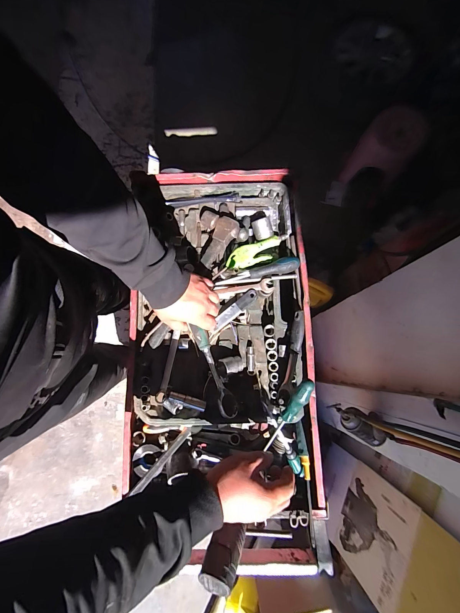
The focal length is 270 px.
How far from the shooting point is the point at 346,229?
1.458 metres

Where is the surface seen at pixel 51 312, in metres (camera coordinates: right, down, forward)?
(-0.218, 0.008, 0.321)

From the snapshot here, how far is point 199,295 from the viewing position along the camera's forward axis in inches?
19.06

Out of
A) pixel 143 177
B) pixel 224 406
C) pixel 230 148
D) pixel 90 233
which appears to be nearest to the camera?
pixel 90 233

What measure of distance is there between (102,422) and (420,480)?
127.3 cm

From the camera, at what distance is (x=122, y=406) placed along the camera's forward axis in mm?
1274

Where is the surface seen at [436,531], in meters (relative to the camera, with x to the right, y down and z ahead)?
(0.548, 0.600, 0.722)

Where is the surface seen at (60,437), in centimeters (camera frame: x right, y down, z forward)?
(-80.2, 61.7, 122.7)

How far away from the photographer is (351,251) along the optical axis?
1420mm

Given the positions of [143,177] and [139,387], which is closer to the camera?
[139,387]

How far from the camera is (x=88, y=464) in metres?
1.234

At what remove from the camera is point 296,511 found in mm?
490

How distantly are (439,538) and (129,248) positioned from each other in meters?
1.025

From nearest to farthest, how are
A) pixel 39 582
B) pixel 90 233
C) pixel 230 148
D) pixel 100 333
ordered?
pixel 39 582 < pixel 90 233 < pixel 100 333 < pixel 230 148

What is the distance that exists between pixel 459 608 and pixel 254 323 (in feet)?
2.646

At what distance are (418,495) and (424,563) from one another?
16.0 cm

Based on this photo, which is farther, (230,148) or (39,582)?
(230,148)

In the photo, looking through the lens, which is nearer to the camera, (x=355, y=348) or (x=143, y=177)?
(x=143, y=177)

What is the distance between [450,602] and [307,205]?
1564mm

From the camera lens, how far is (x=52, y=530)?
0.304 m

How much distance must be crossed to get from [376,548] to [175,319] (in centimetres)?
102.2

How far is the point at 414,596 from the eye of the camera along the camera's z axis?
708 millimetres

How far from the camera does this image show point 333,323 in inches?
42.70
